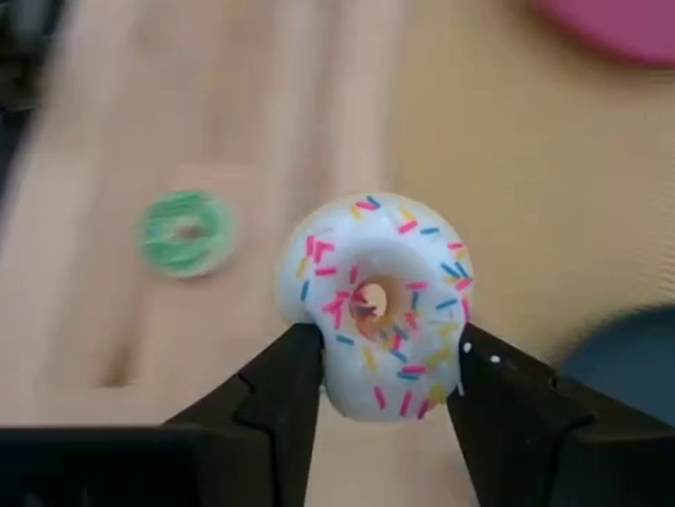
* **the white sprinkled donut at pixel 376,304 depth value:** 106 mm
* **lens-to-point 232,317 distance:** 238 mm
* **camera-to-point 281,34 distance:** 294 mm
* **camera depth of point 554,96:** 286 mm
